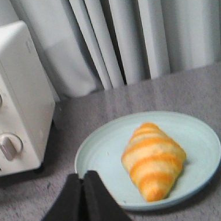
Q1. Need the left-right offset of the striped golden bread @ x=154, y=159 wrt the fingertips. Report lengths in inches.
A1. 3.5 inches right.

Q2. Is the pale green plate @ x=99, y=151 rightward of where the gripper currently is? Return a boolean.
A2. True

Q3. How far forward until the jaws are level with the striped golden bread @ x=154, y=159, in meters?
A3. Approximately 0.211 meters.

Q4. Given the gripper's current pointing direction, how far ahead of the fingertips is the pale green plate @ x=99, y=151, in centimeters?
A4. Approximately 31.4 centimeters.

